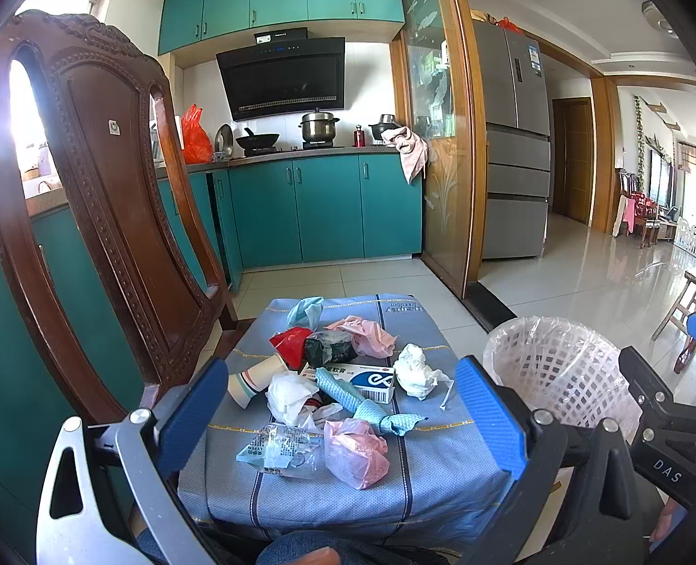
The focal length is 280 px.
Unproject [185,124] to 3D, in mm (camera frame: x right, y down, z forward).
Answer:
(-794, -782, 1042)

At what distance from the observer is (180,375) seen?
303 millimetres

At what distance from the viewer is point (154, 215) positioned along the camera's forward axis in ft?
1.07

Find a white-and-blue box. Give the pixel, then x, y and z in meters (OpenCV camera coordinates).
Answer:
[366,380], at (0.025, 0.131, 0.360)

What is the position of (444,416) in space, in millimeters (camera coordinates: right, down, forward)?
(124, 172, 314)

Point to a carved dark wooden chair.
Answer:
(102, 206)

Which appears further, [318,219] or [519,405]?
[318,219]

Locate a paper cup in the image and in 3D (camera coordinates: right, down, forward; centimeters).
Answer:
(252, 383), at (-12.4, 13.2, 33.2)

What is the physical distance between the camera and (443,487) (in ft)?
0.74

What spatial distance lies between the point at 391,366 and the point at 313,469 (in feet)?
0.67

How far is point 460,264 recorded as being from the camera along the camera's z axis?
140.9 cm

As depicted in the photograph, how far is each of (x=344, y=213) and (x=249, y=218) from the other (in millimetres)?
624

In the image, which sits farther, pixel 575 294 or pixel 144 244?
pixel 575 294

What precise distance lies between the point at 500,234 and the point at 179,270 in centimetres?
198.8

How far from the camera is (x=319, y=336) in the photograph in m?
0.39

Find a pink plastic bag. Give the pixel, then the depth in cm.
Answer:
(357, 451), 22.9 cm

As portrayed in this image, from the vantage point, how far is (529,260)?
1.91 metres

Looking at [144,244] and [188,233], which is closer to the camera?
[144,244]

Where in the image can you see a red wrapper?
(291, 342)

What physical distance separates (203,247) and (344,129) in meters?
1.93

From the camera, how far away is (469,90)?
3.223ft

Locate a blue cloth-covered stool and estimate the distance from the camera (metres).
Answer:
(443,479), 0.234 metres

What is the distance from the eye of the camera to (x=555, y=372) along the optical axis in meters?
0.40
